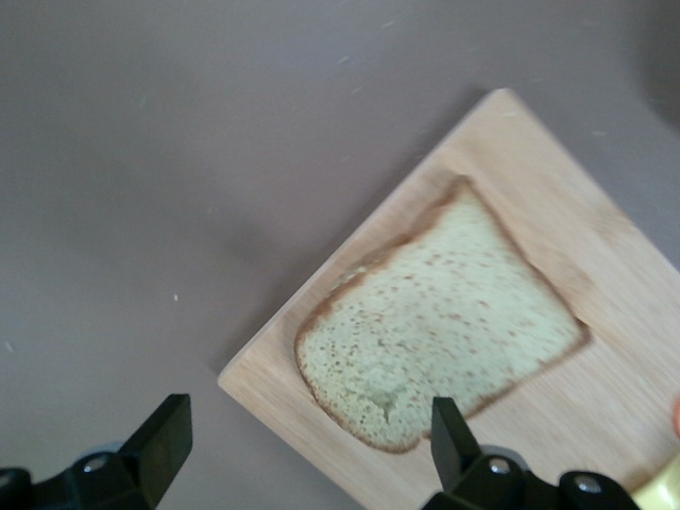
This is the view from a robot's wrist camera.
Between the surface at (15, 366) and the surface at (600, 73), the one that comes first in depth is the surface at (600, 73).
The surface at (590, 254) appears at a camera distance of 22.7 centimeters.
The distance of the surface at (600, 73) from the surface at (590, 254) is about 9.7 centimeters.
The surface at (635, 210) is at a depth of 23.2 centimeters.
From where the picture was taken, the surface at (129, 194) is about 24.6 centimeters away.
